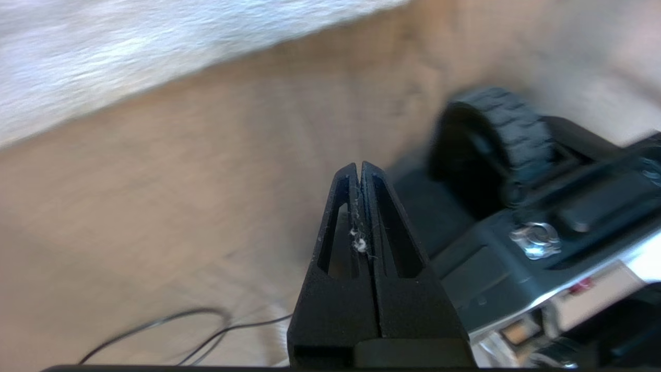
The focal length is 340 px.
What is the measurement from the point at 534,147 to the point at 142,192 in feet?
1.358

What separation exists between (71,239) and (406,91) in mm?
400

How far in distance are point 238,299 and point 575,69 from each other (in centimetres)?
70.3

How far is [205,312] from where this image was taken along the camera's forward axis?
24.00 inches

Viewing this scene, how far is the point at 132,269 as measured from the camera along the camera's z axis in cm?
42.4

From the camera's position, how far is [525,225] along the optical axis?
1.001 feet

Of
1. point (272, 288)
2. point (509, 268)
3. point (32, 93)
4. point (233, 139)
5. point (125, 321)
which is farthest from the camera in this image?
point (272, 288)

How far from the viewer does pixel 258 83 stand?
307 mm

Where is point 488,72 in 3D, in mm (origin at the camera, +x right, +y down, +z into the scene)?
(211, -151, 452)

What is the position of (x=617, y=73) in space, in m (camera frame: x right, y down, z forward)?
(0.532, -0.209, 0.625)

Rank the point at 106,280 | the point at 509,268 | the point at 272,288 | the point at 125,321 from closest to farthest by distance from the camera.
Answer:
the point at 509,268, the point at 106,280, the point at 125,321, the point at 272,288

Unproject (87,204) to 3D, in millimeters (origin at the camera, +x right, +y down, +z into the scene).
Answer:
(-232, 18, 319)

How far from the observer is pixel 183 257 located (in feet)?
1.487

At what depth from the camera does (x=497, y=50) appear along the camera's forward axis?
0.427 meters

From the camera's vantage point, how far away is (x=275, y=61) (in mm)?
299

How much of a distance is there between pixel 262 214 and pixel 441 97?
28.7cm

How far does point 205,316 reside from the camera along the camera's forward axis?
623 mm

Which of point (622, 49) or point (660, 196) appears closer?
point (660, 196)

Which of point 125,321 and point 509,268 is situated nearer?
point 509,268

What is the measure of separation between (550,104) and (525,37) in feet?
0.740

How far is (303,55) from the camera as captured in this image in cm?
30.7

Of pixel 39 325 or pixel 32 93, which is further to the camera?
pixel 39 325

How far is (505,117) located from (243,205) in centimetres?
32.1
